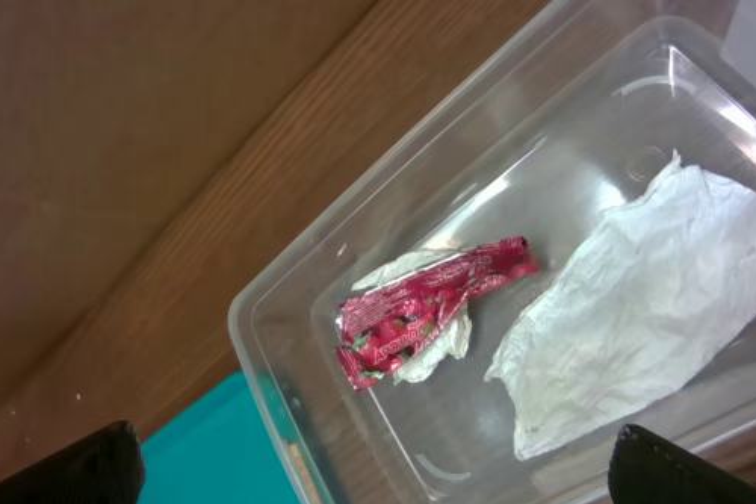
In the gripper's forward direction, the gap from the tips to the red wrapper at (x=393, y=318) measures 7.9 inches.
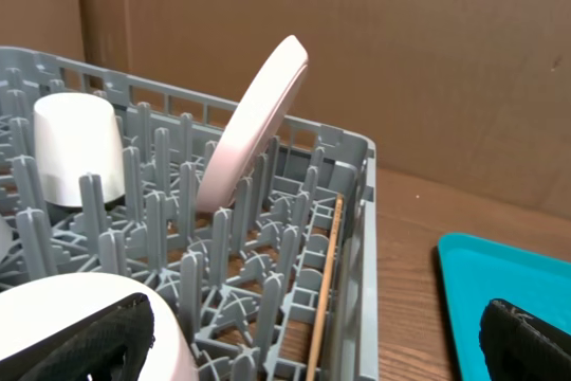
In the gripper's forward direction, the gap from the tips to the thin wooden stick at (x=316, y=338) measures 4.3 inches.
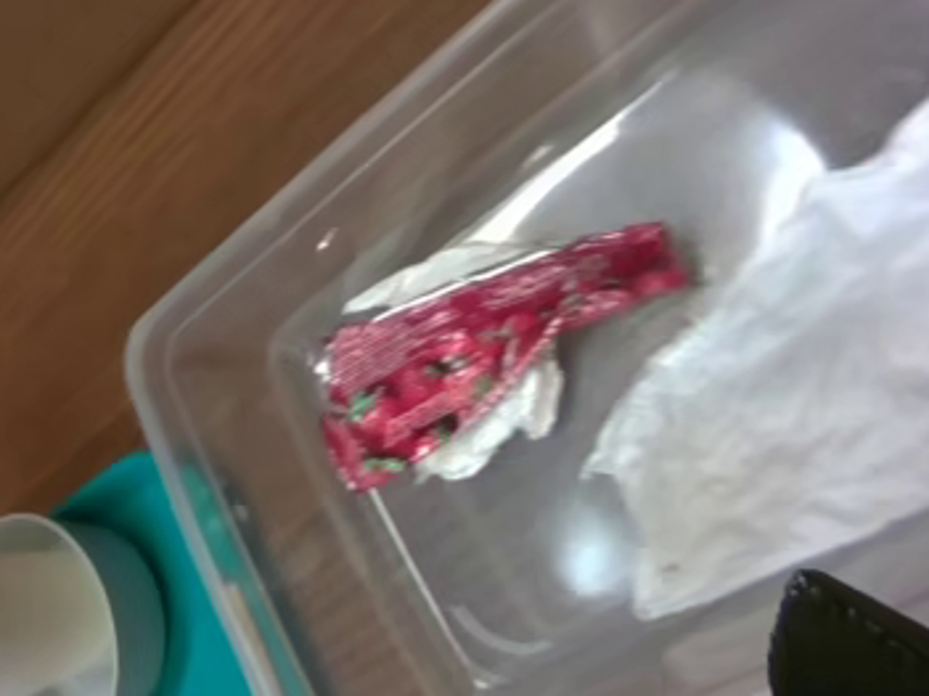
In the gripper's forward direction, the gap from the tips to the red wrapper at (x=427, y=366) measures 7.8 inches.
